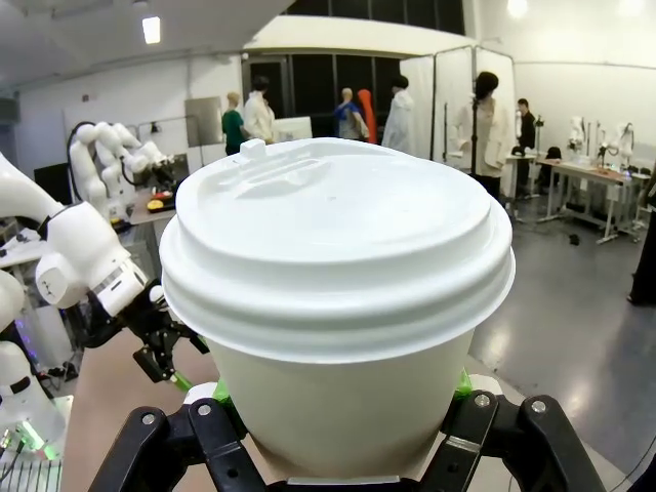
Between the point at (554,315) and the point at (450,15), the one closer to the camera is the point at (554,315).
From the point at (450,15) to the point at (177,19) it is 18.6 feet.
The point at (204,44) is at a depth of 16.8 feet.
By my estimate, the point at (394,135) is 11.5 feet from the camera.
Along the camera's viewing axis, the point at (177,19) is 11.5 feet out.
Measured in 3D, the distance from the point at (394,135) to the point at (354,38) is 12.5 feet.
Weighing the point at (109,318) against the point at (354,38) for camera distance, the nearer is the point at (109,318).
The estimated distance from the point at (554,315) to the point at (109,318) is 9.3 feet.
